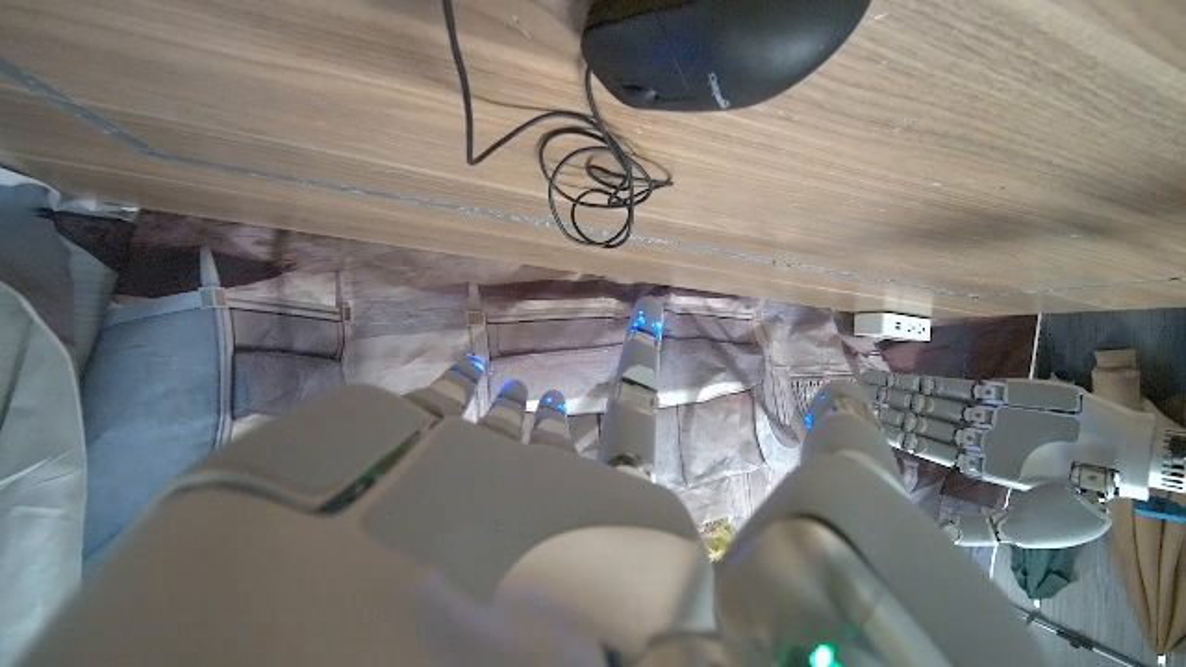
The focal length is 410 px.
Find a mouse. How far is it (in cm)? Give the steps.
Pixel: (681, 54)
Endpoints: (584, 55), (829, 55)
Apparent size = 829 - 584 = 245 px
Actual size ≈ 8.8 cm
Distance = focal length × actual size / apparent size = 410 × 8.8 / 245 = 14.7 cm
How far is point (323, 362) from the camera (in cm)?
60.0
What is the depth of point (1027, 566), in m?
1.435
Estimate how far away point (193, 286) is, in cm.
55.9
